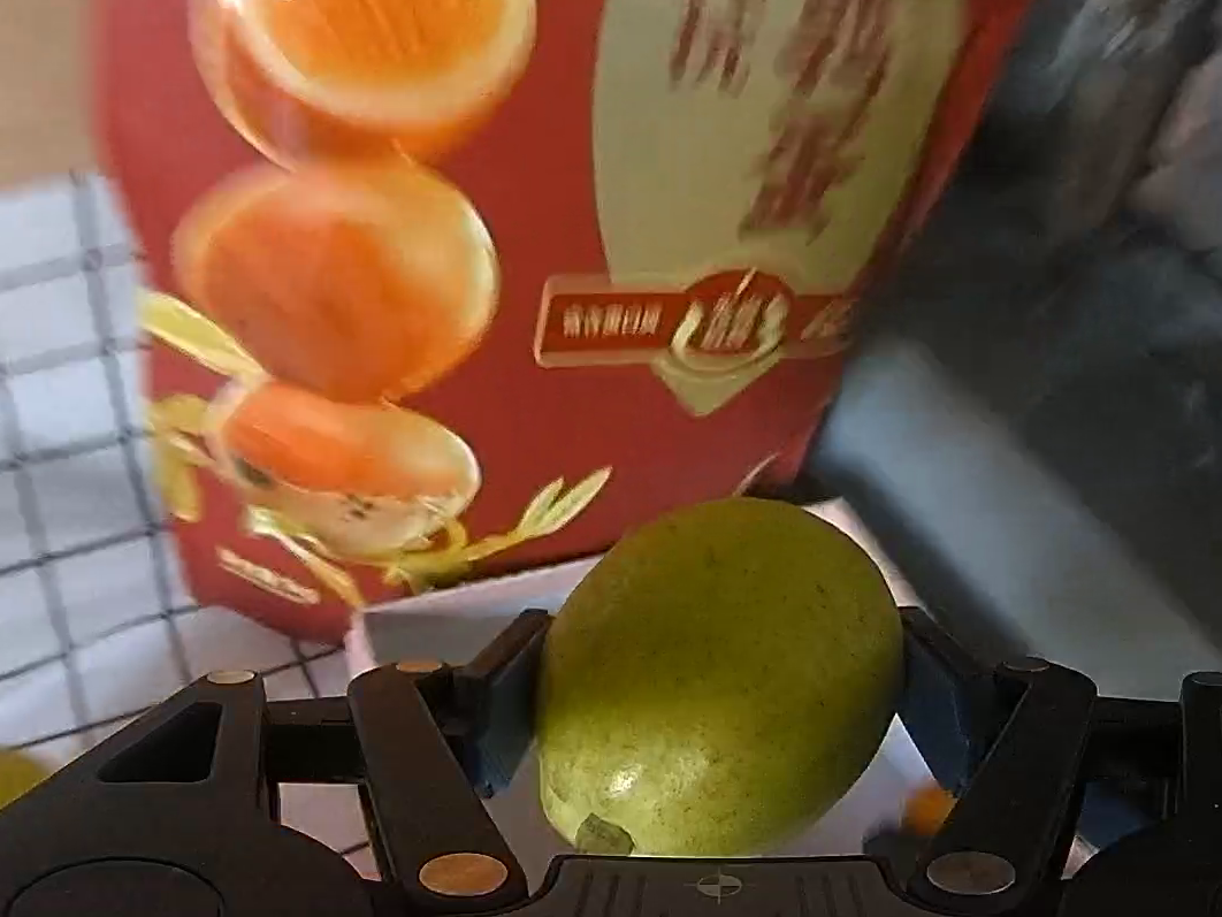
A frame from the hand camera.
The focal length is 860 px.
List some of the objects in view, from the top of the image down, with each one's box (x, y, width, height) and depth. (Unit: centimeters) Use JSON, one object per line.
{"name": "orange fruit", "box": [173, 158, 325, 245], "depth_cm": 20.2}
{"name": "orange fruit", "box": [206, 381, 275, 177], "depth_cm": 24.1}
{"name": "yellow-green fruit", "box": [536, 499, 366, 356], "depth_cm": 11.1}

